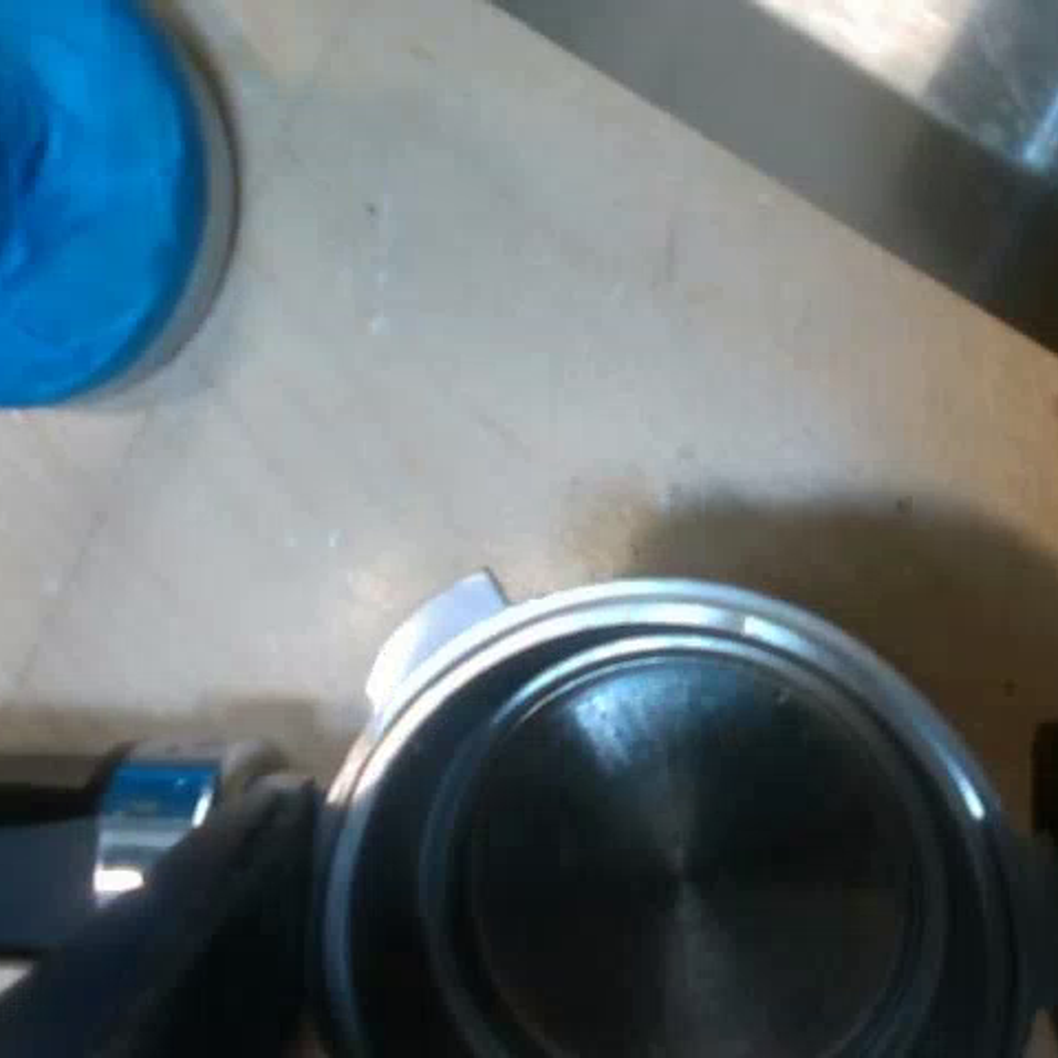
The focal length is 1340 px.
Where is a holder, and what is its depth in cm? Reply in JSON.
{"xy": [675, 838], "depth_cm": 11.9}
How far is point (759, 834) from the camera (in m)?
0.118
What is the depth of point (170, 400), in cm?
15.6
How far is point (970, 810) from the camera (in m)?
0.104
